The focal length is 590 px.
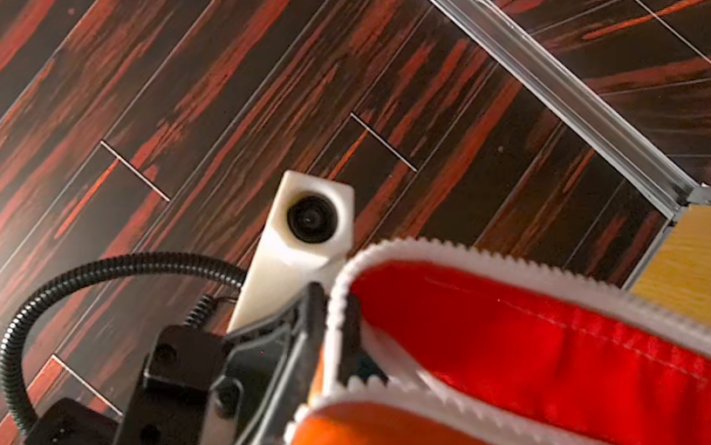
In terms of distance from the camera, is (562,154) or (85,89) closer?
(85,89)

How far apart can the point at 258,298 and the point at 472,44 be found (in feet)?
2.060

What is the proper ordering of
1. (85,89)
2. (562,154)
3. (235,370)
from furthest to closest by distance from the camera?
(562,154) → (85,89) → (235,370)

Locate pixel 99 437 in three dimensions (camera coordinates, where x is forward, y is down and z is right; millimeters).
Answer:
(252, 85, -110)

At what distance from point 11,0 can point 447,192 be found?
1.998 ft

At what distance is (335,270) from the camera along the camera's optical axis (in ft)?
0.800

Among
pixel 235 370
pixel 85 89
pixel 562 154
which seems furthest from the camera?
pixel 562 154

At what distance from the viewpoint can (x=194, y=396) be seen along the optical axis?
203 millimetres

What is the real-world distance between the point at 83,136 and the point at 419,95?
438 millimetres

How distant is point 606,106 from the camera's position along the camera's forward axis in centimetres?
77.3

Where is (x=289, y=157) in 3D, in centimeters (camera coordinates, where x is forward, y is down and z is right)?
(74.9, -8.2, -8.8)

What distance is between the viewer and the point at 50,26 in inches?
26.85

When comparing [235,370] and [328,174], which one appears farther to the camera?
[328,174]

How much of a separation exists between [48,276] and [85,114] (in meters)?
0.195

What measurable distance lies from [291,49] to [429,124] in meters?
0.204

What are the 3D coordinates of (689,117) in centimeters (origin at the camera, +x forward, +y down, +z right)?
(66.8, -11.2, 35.5)

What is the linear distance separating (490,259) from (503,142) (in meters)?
0.676

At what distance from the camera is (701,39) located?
0.537 metres

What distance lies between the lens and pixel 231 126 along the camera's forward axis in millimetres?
733

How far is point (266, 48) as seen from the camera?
2.404 feet

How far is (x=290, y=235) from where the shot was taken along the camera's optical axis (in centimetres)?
23.9

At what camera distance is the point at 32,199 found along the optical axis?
696 millimetres

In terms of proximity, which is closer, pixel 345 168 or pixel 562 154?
pixel 345 168
